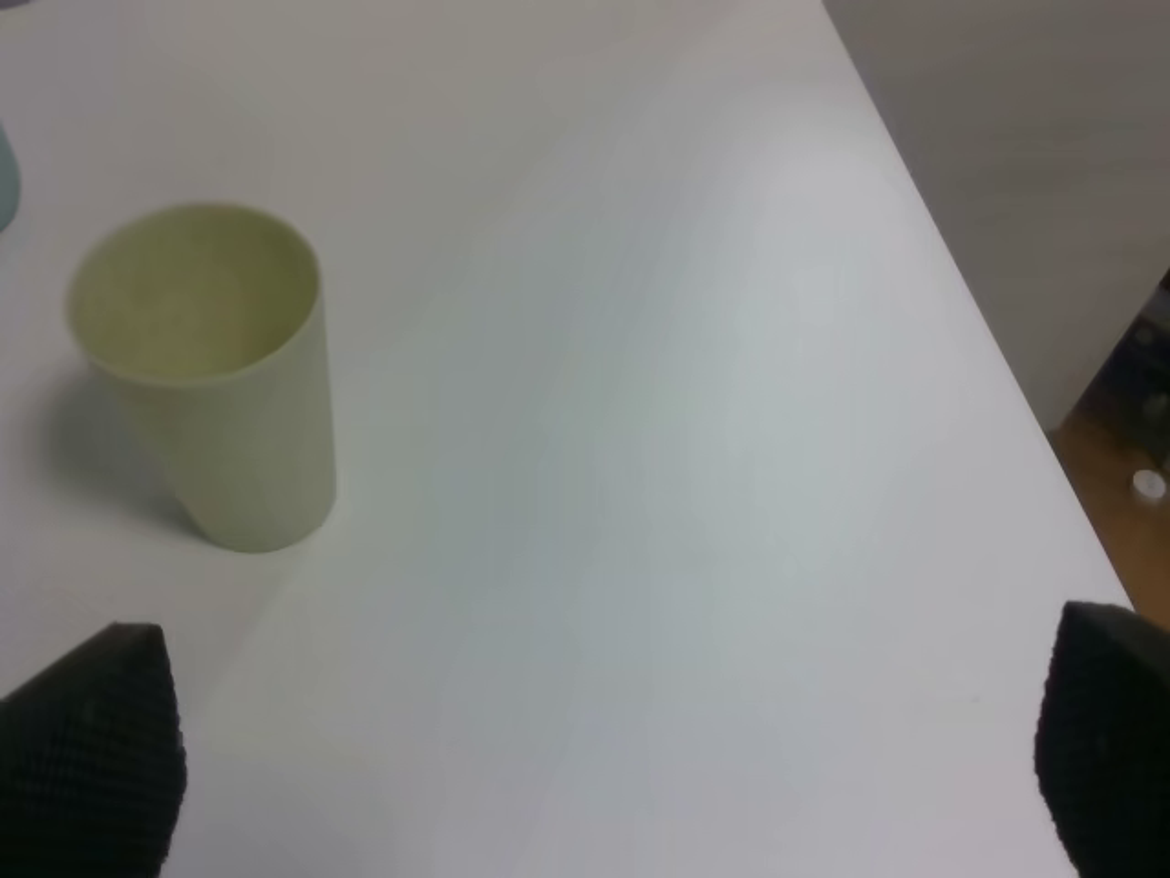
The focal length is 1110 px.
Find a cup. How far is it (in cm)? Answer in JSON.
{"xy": [196, 310], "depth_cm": 35.4}
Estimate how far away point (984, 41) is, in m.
0.762
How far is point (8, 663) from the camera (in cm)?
35.5
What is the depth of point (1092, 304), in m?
1.016
